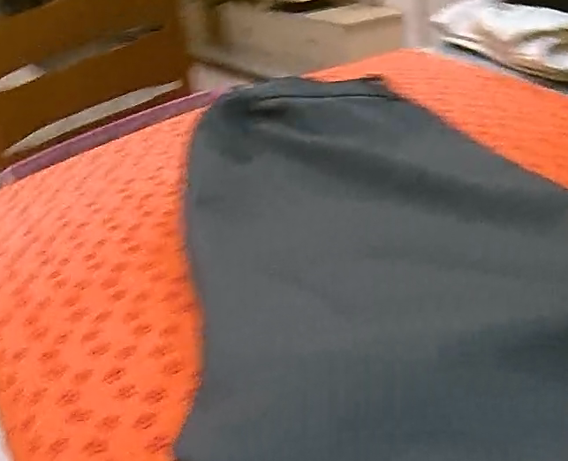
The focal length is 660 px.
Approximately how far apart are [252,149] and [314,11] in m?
2.969

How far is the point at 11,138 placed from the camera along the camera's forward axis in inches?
40.84

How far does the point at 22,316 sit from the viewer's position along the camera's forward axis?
1.361 feet

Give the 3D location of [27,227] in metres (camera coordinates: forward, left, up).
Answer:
(0.532, 0.216, 0.010)

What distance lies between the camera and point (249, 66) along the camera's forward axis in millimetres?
3690

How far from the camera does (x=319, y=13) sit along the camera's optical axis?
319.8 centimetres

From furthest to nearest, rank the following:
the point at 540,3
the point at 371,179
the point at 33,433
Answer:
the point at 540,3
the point at 371,179
the point at 33,433

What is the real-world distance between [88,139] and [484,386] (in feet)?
3.186

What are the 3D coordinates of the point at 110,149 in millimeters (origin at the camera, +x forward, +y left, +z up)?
(654, 174, 87)

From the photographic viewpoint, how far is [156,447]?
0.304m

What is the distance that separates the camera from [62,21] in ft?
3.415

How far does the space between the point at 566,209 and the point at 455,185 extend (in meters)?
0.071

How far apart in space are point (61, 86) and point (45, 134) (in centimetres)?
8.7

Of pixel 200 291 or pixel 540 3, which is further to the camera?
pixel 540 3

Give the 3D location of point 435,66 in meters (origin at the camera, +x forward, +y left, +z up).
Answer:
(0.750, -0.174, 0.199)

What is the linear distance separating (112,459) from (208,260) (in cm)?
13.5

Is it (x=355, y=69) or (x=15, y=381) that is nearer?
(x=15, y=381)

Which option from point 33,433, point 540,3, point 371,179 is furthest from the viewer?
point 540,3

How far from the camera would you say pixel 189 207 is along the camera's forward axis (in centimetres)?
44.8

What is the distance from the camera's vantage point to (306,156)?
18.29 inches

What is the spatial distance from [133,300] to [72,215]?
0.524ft

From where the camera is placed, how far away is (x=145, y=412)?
1.057 ft

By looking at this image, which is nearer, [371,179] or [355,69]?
[371,179]
